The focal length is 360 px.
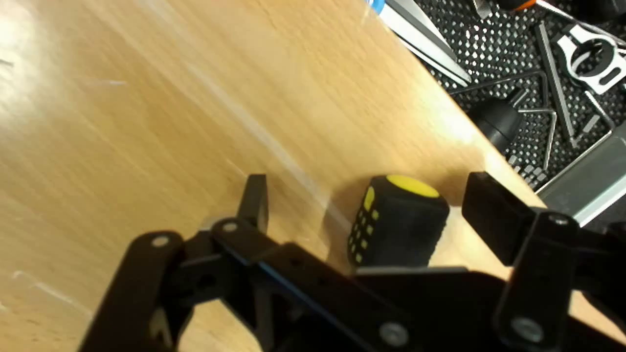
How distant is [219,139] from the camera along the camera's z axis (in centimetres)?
14.9

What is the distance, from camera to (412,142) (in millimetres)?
154

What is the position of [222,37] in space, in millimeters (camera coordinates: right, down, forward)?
(-35, -54, 137)

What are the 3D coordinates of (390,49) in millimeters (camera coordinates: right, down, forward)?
(30, -51, 142)

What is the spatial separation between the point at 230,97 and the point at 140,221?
2.71 inches

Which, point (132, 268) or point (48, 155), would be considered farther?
point (48, 155)

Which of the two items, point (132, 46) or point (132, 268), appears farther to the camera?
point (132, 46)

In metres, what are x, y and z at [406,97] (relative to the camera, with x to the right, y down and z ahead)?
(0.038, -0.033, 0.148)

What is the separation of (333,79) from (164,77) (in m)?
0.07

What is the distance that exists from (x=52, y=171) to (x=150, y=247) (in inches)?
3.34

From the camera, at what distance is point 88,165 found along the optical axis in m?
0.15

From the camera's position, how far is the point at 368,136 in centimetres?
15.2

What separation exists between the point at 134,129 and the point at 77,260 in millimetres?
69

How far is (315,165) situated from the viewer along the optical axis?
0.15 meters

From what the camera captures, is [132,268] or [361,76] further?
[361,76]

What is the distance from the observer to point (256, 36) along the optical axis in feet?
0.45

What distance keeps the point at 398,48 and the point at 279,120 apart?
2.19 inches

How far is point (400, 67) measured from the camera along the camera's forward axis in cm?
14.4

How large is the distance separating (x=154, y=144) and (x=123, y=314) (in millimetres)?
88

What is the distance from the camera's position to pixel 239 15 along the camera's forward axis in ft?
0.44

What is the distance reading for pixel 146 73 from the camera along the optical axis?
140 mm
